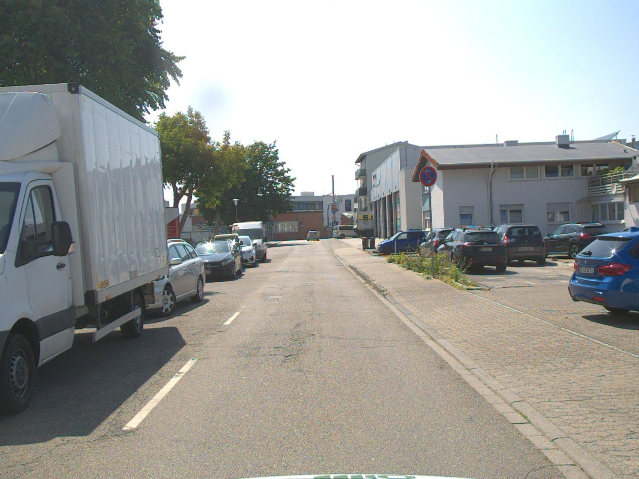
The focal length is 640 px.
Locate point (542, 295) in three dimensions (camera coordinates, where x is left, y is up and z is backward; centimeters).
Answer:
(-488, -117, -1406)

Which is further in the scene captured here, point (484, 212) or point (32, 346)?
point (484, 212)

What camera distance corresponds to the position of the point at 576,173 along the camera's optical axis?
42489mm

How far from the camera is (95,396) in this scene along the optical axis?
21.9 ft

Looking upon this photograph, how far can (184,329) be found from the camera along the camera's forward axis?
1092 cm

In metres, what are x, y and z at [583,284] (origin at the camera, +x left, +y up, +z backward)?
(-4.40, -0.71, -10.68)

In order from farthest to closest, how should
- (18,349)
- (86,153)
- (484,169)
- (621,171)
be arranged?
(484,169) > (621,171) > (86,153) > (18,349)

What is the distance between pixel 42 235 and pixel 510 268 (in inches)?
707

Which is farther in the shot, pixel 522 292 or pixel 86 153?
pixel 522 292

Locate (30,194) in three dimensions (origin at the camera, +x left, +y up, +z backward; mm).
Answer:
(2936, 433, -6601)

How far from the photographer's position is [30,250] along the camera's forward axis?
244 inches

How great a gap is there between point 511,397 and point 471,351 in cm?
211

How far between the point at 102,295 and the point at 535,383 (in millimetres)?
4985

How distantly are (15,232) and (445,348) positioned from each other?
5470 mm

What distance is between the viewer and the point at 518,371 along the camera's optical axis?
23.2 ft

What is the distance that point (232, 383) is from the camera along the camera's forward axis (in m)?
6.96

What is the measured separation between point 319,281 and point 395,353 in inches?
485

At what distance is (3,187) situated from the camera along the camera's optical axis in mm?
6548

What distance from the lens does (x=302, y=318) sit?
11.7m

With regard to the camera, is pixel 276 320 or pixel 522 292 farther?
pixel 522 292

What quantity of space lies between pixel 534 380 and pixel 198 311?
8.46 metres

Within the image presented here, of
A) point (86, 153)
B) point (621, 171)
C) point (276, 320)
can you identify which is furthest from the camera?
point (621, 171)

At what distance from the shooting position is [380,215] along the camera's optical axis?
79361 millimetres
